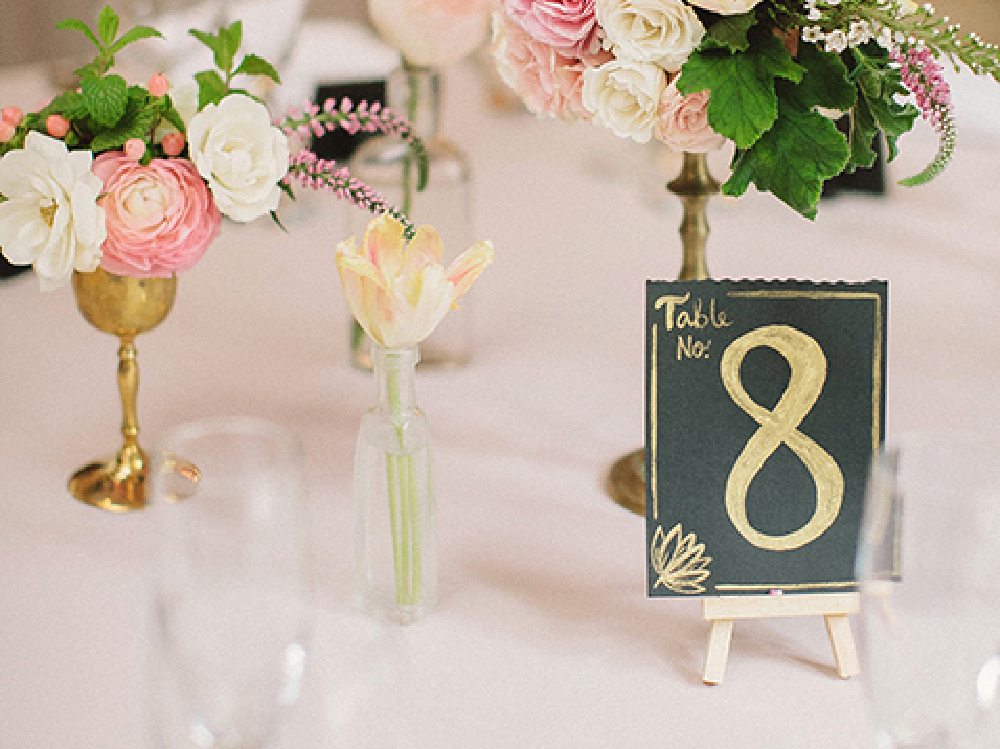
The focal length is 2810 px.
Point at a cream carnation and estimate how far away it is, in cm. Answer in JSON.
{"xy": [239, 155], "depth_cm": 135.5}
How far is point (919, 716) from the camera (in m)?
1.109
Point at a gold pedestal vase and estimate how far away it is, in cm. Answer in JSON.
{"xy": [689, 268], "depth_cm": 149.2}
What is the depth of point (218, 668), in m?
1.069
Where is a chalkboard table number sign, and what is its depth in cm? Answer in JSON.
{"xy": [760, 448], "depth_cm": 132.8}
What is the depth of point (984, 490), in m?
1.117
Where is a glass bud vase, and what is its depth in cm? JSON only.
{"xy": [427, 197], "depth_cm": 161.9}
